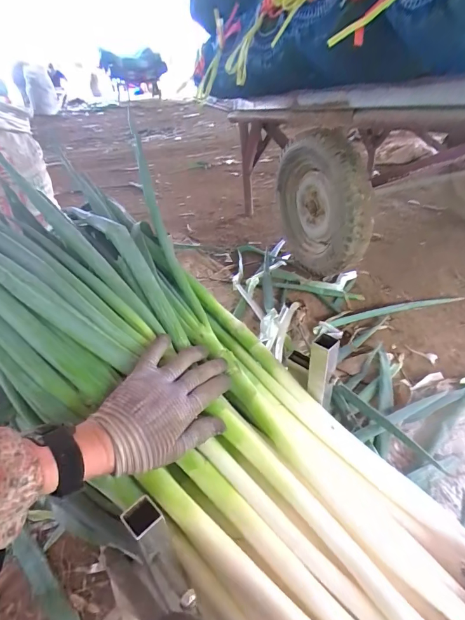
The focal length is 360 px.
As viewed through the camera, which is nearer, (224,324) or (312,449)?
(312,449)

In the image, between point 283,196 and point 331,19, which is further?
point 283,196

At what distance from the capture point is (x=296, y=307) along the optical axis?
3.884 feet

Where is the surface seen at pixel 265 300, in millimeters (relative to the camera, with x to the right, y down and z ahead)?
(118, -33, 1280)

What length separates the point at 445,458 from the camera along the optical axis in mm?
744

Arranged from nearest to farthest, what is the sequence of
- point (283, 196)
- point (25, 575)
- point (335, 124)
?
point (25, 575), point (335, 124), point (283, 196)

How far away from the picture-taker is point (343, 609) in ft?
1.054

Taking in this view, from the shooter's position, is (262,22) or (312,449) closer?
(312,449)

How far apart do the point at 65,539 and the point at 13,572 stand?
0.292ft

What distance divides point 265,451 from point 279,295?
0.899 metres

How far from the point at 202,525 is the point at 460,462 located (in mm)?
634

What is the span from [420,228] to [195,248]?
0.972 m

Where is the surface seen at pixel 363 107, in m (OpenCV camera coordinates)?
(0.344, -0.530, 0.946)

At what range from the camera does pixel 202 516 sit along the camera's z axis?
0.354 m

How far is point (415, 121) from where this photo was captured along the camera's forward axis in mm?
938

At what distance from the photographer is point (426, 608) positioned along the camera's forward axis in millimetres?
325

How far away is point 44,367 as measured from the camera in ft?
1.364

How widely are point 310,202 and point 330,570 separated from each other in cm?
108.9

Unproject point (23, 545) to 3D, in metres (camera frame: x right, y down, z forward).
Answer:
(-0.381, 0.428, 0.656)

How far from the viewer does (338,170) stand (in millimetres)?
987

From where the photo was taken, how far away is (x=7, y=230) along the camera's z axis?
54.4 centimetres

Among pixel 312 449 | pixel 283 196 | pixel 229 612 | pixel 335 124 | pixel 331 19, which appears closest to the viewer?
pixel 229 612

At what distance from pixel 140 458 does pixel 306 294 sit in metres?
0.972
